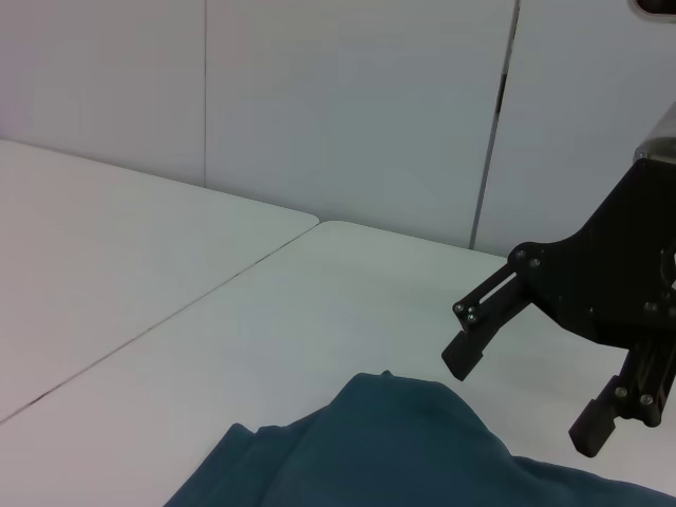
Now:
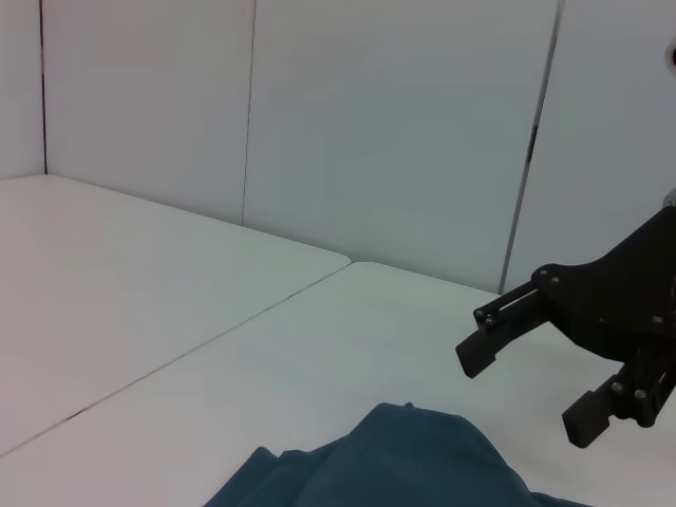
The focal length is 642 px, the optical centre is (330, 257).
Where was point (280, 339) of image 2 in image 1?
[250, 308]
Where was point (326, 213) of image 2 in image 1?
[292, 172]
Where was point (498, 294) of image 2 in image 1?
[469, 251]
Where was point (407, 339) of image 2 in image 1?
[380, 301]
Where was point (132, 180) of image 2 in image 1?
[85, 142]
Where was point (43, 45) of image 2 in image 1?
out of view
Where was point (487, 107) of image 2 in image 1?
[455, 56]
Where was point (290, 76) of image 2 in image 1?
[248, 27]
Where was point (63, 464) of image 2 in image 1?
[28, 456]
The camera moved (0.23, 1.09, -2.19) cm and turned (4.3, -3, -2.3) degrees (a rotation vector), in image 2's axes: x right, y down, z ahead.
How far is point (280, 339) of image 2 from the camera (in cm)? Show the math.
In image 1: (250, 308)
Lens distortion: small
With the camera's turn undone = (250, 308) rotated by (-4.3, 3, 2.3) degrees = (280, 354)
Disparity in y = 354 − 339 = 15 px
Pixels from centre = 354 − 257 = 97 px
Depth = (focal length × move down − pixels from centre × move ahead) ÷ disparity = (642 × 1.09 − 97 × (-2.19)) ÷ 15 = (699.78 − (-212.43)) ÷ 15 = 912.21 ÷ 15 = 60.8 cm
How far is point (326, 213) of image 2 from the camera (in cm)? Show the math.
In image 1: (292, 172)
Lens distortion: small
With the camera's turn undone = (292, 172) rotated by (-4.3, 3, 2.3) degrees = (328, 220)
Disparity in y = 220 − 213 = 7 px, too small to triangulate
Depth by eye ≈ 88.5 cm
